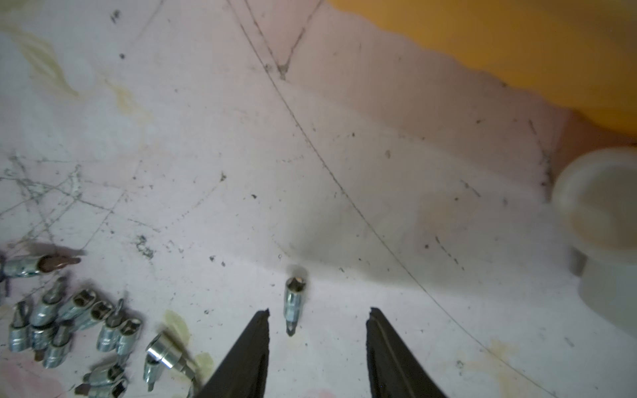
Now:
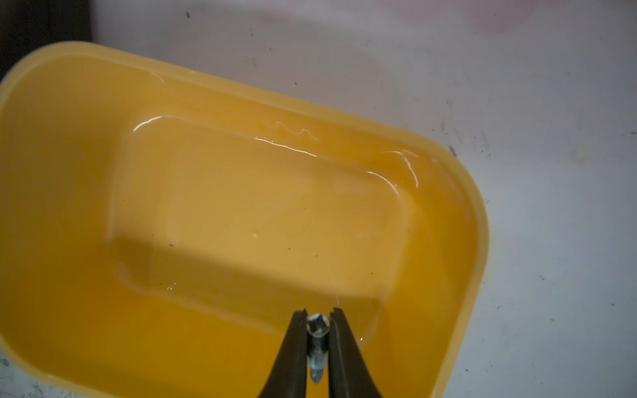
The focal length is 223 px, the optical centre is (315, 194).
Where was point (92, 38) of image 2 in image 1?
out of view
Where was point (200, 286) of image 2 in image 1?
out of view
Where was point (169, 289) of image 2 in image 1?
out of view
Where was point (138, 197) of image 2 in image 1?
out of view
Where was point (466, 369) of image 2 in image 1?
out of view
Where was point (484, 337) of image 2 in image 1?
out of view
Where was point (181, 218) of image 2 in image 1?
out of view
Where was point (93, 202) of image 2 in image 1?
out of view
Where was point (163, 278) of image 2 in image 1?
out of view
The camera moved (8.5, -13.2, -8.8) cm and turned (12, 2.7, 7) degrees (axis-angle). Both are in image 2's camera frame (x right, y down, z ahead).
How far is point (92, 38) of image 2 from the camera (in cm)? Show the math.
Match in image 1: out of view, so can't triangulate
Estimated depth ≈ 15.9 cm
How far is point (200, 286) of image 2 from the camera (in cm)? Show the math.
Match in image 1: out of view, so can't triangulate
Estimated depth ≈ 17.5 cm
